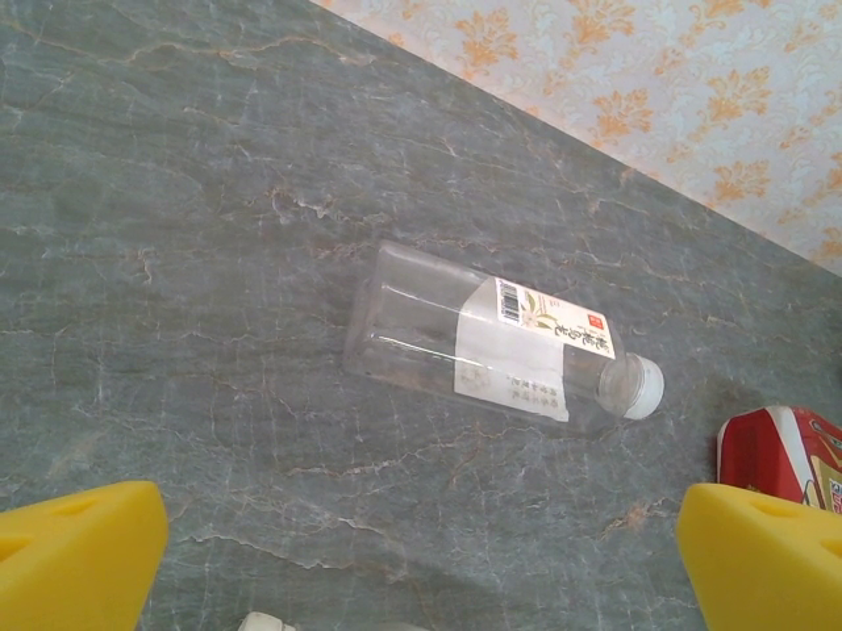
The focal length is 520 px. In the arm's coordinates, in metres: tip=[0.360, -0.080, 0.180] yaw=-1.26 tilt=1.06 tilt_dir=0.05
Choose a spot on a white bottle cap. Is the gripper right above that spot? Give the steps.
White bottle cap: pixel (650, 391)
Going straight down, the gripper lands at: (266, 580)
Error right in the picture ≈ 0.207 m
Error up in the picture ≈ 0.105 m
Picture right, in the arm's axes = (cos(yaw), sin(yaw)) = (cos(-1.26), sin(-1.26)) = (0.306, -0.952)
Picture up, in the arm's axes = (-sin(yaw), cos(yaw)) = (0.952, 0.306)
Move = error right × picture right + error up × picture up = 0.207 × (0.306, -0.952) + 0.105 × (0.952, 0.306) = (0.163, -0.165) m
Target = tip + move = (0.360, -0.080) + (0.163, -0.165) = (0.523, -0.245) m
Distance to move = √(0.163² + (-0.165)²) = 0.232 m
Lined up (within 0.02 m)? 0.232 ≥ 0.02, so no
